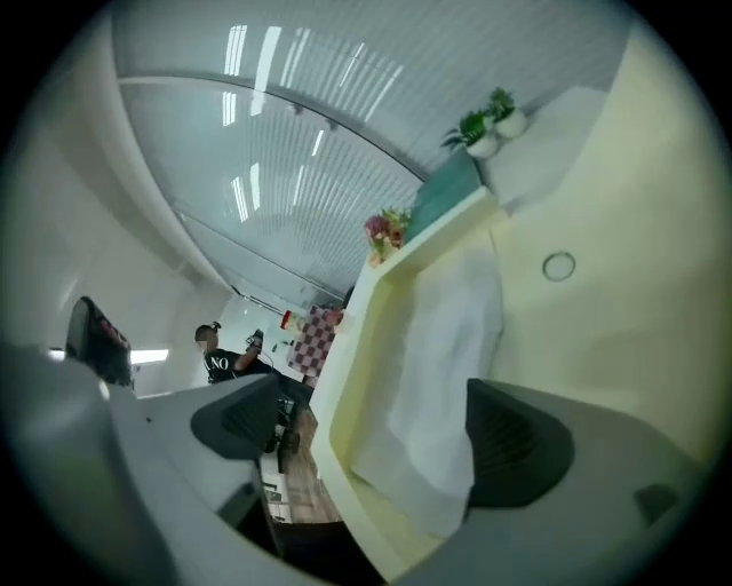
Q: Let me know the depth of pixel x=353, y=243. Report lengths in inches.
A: 29.5 inches
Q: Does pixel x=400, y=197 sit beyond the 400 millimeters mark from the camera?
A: yep
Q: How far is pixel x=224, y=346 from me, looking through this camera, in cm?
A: 292.0 centimeters
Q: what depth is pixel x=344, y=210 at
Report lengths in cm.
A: 60.0 centimeters
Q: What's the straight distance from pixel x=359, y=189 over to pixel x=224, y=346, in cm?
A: 408.2 centimeters
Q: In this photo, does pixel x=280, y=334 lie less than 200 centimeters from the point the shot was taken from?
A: nope
